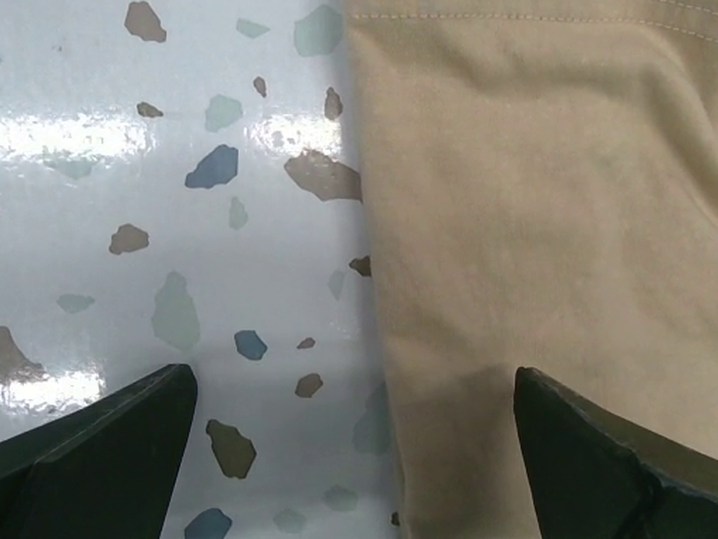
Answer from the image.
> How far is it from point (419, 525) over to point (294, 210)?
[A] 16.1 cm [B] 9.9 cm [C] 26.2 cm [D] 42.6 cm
B
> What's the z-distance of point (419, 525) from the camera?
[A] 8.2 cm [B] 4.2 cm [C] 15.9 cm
C
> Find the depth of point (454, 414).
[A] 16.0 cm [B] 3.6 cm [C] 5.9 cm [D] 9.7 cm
A
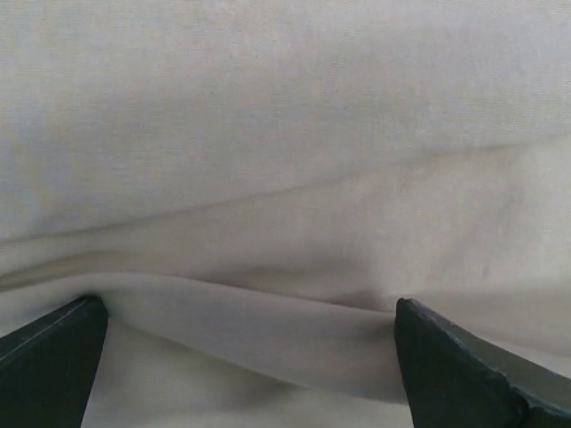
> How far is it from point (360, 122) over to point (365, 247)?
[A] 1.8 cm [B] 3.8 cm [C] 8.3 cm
B
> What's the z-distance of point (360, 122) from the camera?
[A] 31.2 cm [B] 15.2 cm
B
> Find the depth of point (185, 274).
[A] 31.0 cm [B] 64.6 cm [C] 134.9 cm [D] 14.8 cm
D
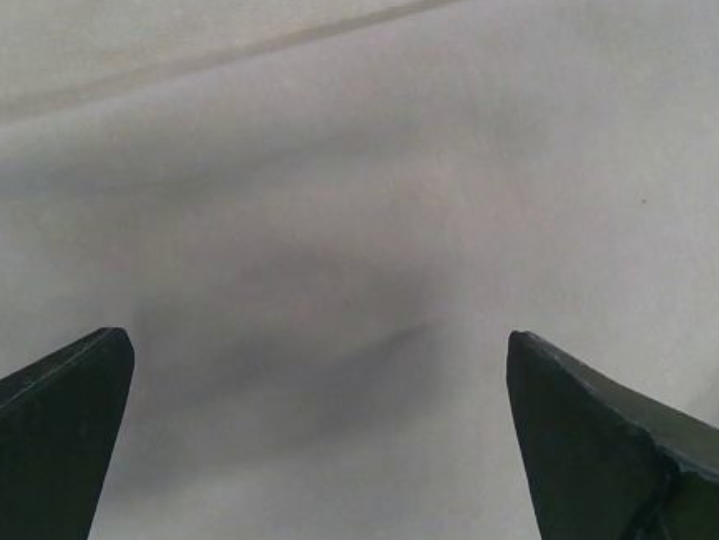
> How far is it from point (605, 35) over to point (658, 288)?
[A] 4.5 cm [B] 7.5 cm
B
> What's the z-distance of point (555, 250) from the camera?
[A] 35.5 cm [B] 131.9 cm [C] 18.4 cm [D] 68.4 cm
C
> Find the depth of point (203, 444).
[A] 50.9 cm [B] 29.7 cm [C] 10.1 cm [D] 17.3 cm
D
